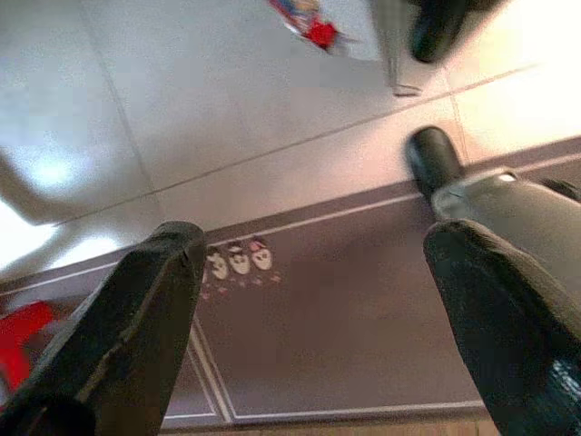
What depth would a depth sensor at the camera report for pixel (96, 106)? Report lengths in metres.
0.665 meters
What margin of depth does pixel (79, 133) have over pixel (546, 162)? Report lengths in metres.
0.148 meters
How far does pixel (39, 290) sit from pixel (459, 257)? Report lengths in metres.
0.985 meters
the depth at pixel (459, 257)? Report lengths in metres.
0.084 meters
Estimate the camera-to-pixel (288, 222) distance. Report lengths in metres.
0.651 meters
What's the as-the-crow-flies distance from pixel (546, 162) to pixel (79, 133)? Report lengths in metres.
0.788 meters
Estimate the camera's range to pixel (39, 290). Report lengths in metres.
0.837 meters
